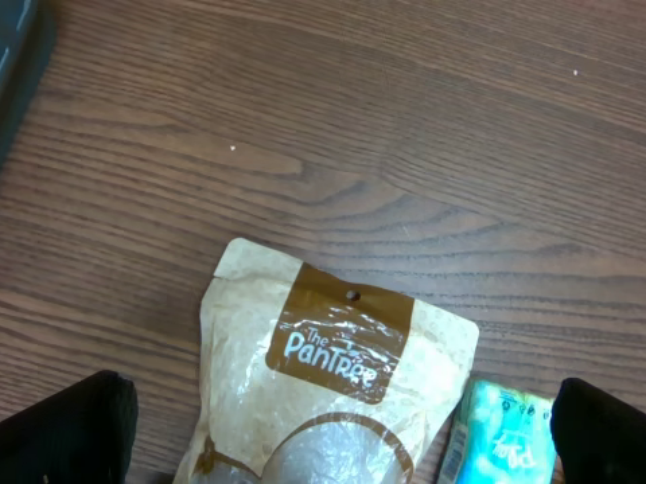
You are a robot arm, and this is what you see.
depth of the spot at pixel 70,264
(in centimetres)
Roughly 25.5 cm from the viewpoint.

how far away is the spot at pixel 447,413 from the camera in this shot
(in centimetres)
Roughly 24.0 cm.

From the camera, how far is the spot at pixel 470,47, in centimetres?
Depth: 29.4 cm.

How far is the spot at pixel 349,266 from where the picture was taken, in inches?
Close to 10.4 in.

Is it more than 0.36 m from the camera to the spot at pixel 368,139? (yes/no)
No

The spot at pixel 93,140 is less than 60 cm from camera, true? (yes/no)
Yes

